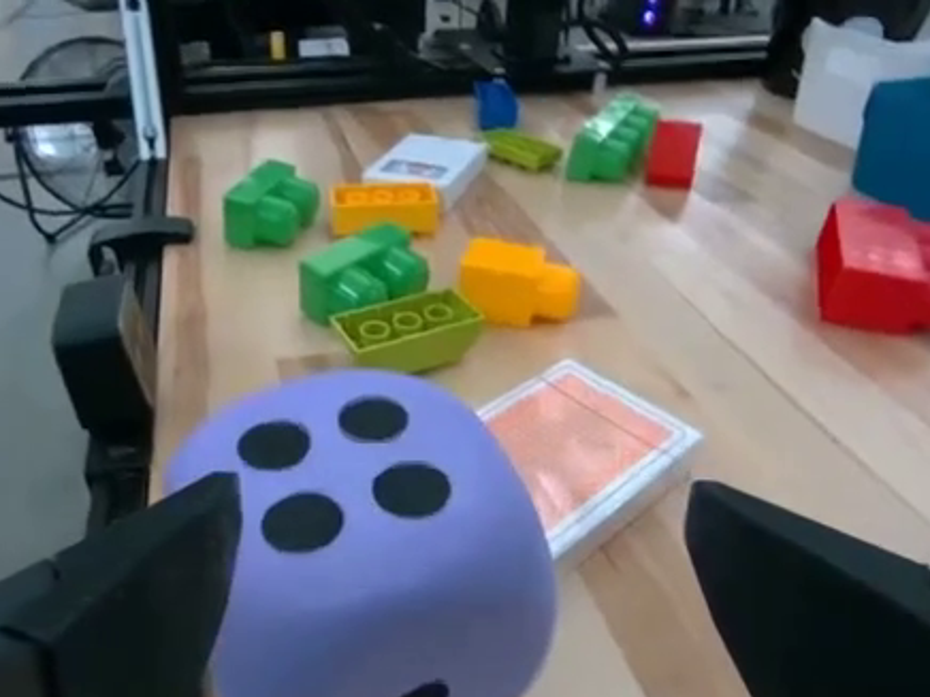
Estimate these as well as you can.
Check the distance from my fingertips to the purple die seen at <359, 565>. Measure in cm. Answer in JSON.

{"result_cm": 3.9}

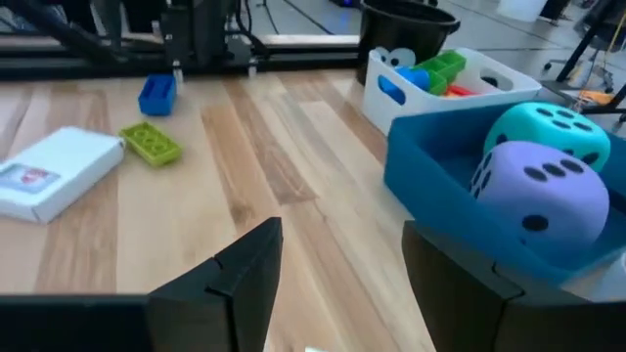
Check the distance from my fingertips to the cyan die seen at <548, 127>. Measure in cm. Answer in JSON.

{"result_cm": 30.0}

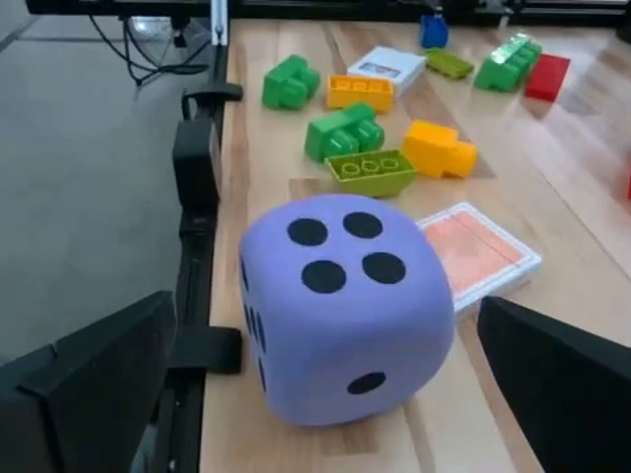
Check the distance from my fingertips to the purple die seen at <345, 305>. Measure in cm. Answer in JSON.

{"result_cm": 4.9}

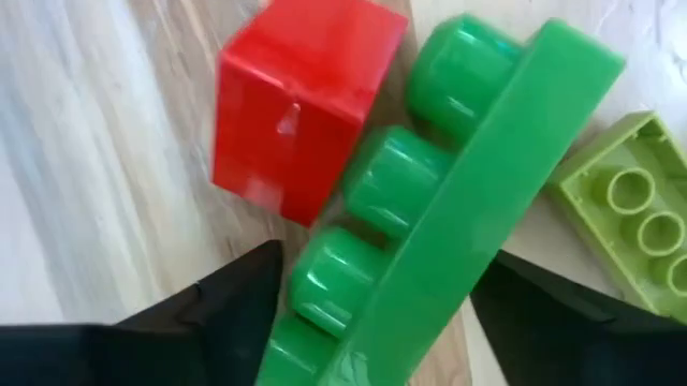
Check the distance from my fingertips to the lime brick seen at <628, 209>. Measure in cm. Answer in JSON.

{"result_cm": 7.2}

